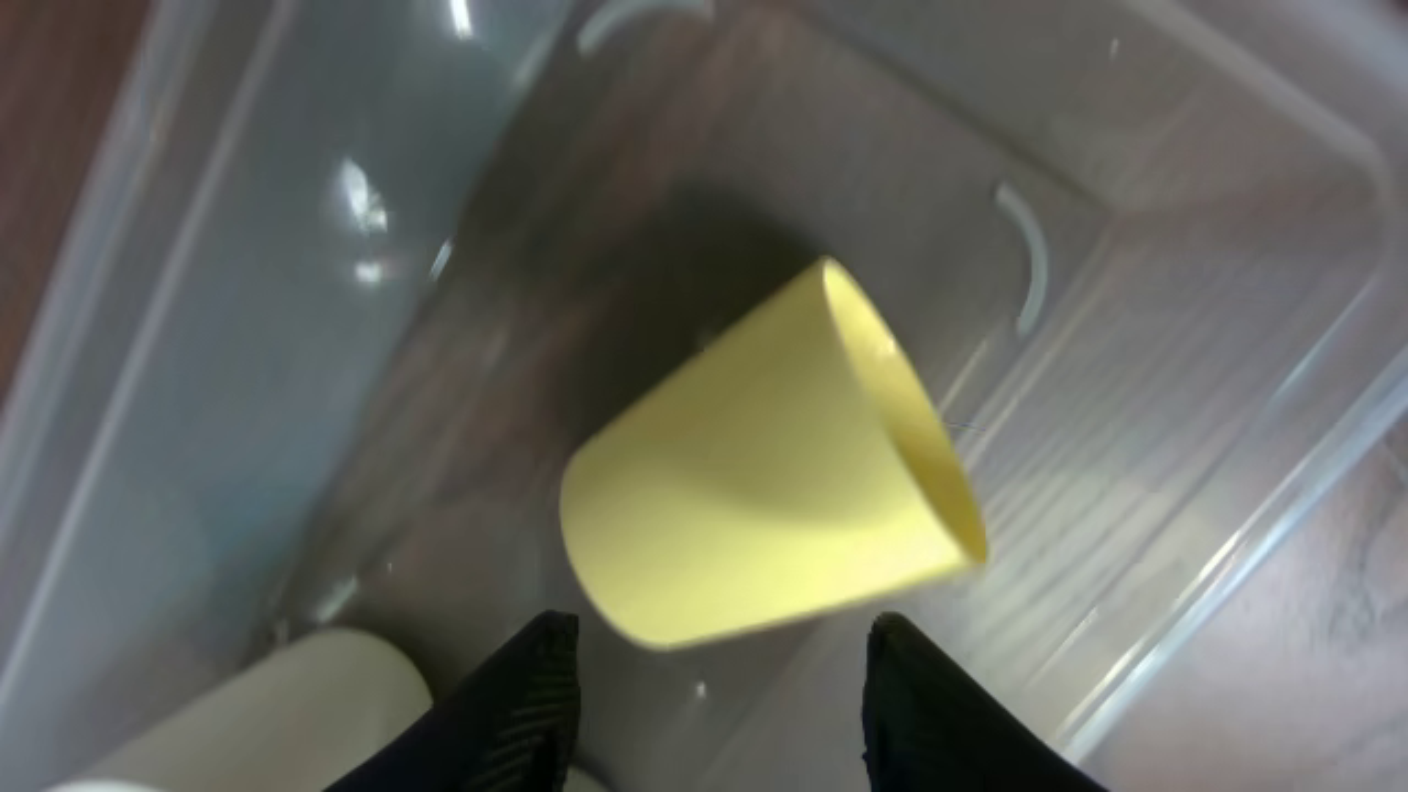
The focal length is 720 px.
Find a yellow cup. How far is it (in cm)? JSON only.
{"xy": [771, 504], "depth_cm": 13.9}
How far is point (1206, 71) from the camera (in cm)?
17.9
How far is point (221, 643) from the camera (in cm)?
25.5
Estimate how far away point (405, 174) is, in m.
0.212
